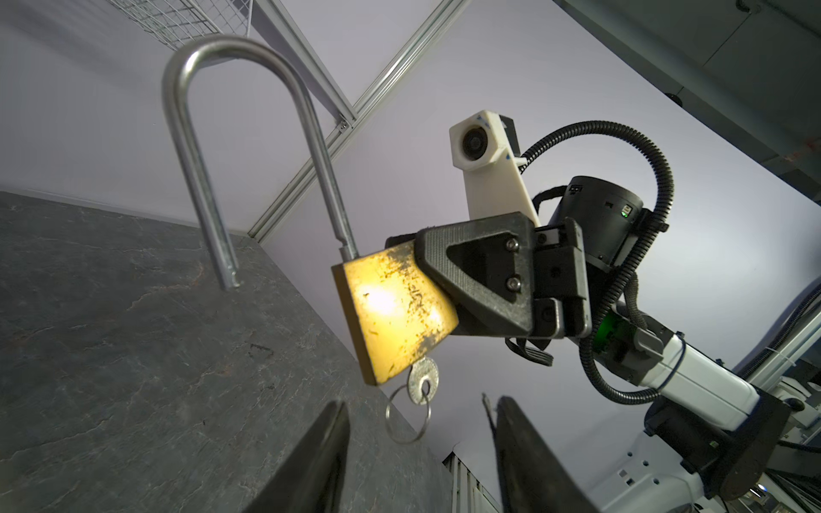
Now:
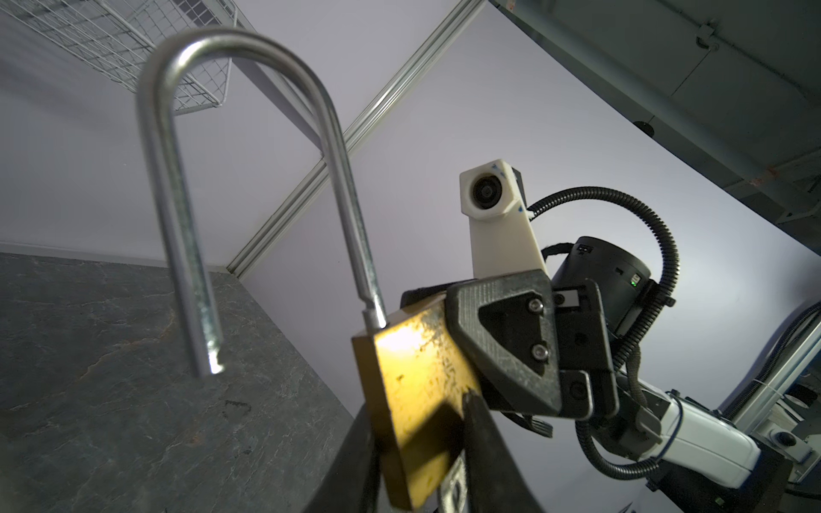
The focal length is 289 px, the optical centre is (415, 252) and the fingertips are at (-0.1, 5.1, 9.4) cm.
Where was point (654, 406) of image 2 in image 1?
[656, 332]
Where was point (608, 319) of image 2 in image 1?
[597, 252]
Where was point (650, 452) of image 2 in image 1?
[651, 381]
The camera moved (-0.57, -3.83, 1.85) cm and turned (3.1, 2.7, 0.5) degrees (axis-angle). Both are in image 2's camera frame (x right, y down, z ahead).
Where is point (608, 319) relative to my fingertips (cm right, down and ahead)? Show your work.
Match in image 1: (597, 252)
Lens distortion: small
Corrected for the turn = (597, 252) rotated by (-3.1, -2.7, -0.5) degrees = (579, 266)
Parallax in y = 266 - 319 = -53 px
Pixels from centre = 266 - 252 = 14 px
Depth = (focal length * move down - pixels from centre * move ahead) / parallax = (289 * (-3.83) - 14 * 1.85) / (-53) = (-1106.87 - 25.9) / (-53) = -1132.77 / (-53) = 21.4 cm
Right of the camera ≈ 14.2 cm
Down from the camera ≈ 4.7 cm
From the fingertips = (right, down, depth) - fingertips = (14.2, 4.7, 21.4) - (-0.1, 5.1, 9.4) = (14.3, -0.4, 12.0) cm
Between the fingers? no
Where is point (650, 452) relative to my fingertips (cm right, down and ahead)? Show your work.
Match in image 1: (651, 381)
Lens distortion: small
Corrected for the turn = (651, 381) rotated by (-3.1, -2.7, -0.5) degrees = (636, 393)
Parallax in y = 393 - 452 = -59 px
Pixels from centre = 393 - 252 = 141 px
Depth = (focal length * move down - pixels from centre * move ahead) / parallax = (289 * (-3.83) - 141 * 1.85) / (-59) = (-1106.87 - 260.85) / (-59) = -1367.72 / (-59) = 23.2 cm
Right of the camera ≈ 18.9 cm
Down from the camera ≈ 15.1 cm
From the fingertips = (right, down, depth) - fingertips = (18.9, 15.1, 23.2) - (-0.1, 5.1, 9.4) = (19.0, 10.0, 13.8) cm
Between the fingers? no
